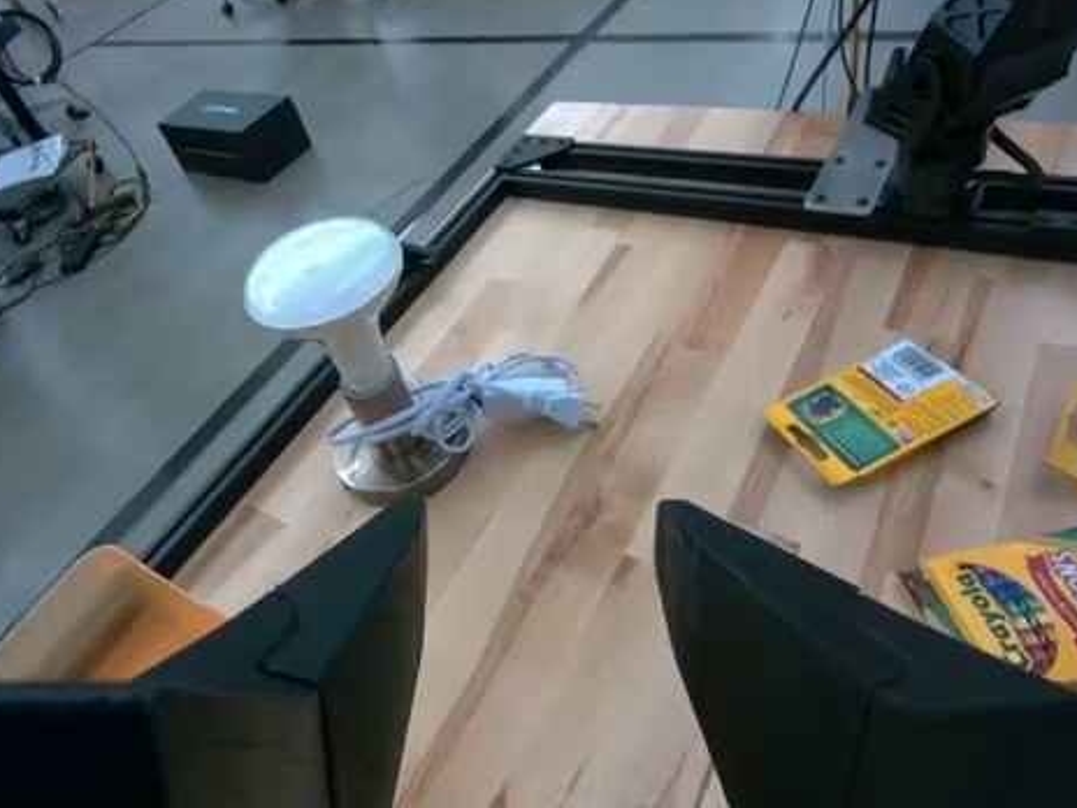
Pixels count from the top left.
Scanning sideways across the image, starting from which edge, right or left, would the bulb turn up sooner? Answer: left
If arms enter from the left and right edges of the photo and the nearer arm always does the grasp, should the right arm take the bulb? Answer: no
